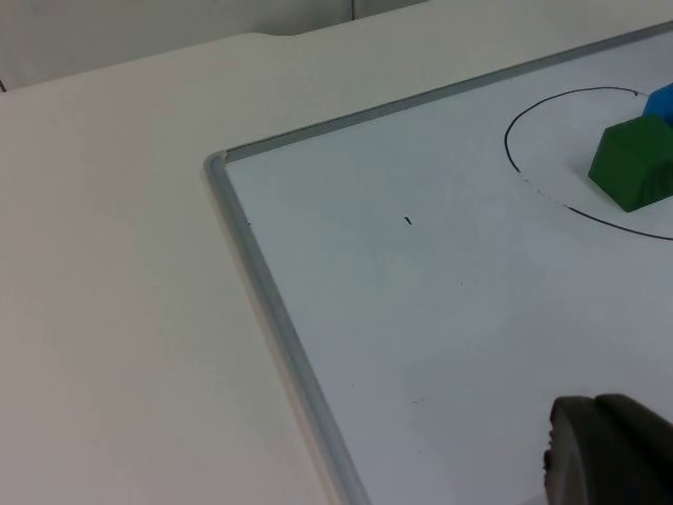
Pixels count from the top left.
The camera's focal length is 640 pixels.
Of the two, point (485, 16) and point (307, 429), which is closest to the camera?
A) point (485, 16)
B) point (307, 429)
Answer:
B)
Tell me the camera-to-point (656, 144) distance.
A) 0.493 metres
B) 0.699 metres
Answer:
A)
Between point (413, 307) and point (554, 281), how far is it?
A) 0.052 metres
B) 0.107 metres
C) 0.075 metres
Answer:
B)
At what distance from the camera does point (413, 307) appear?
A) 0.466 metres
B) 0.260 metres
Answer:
A)
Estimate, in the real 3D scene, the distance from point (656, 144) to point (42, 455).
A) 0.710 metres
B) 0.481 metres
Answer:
B)
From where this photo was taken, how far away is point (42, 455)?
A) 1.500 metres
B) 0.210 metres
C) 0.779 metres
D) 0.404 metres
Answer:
D)
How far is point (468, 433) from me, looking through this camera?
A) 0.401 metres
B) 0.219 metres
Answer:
A)
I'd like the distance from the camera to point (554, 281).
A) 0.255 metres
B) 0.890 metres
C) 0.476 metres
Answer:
C)
